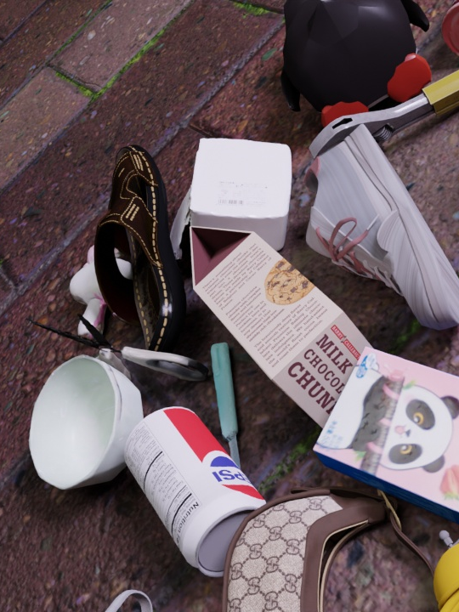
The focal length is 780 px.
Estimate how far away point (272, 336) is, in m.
0.615
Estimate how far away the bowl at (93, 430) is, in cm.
69.9
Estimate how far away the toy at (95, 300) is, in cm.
84.8
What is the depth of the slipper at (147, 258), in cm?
78.0
